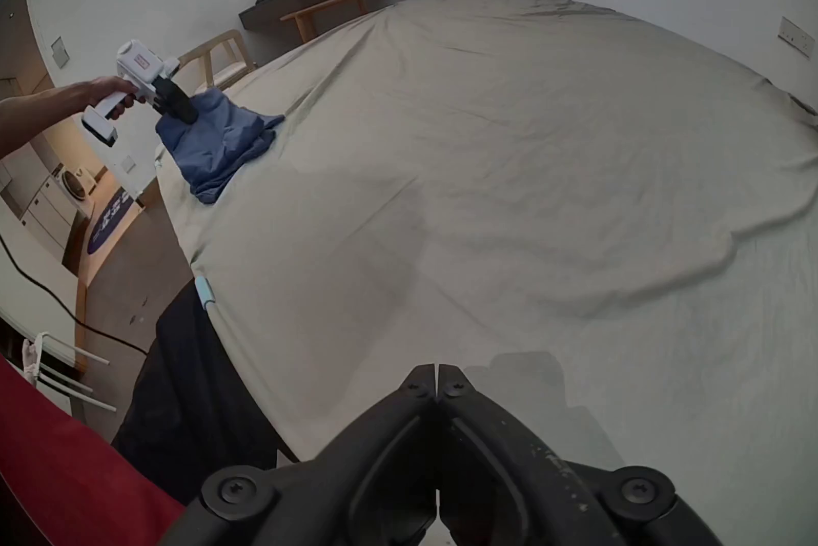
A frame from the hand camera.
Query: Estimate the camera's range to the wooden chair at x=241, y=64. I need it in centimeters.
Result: 113.3 centimeters
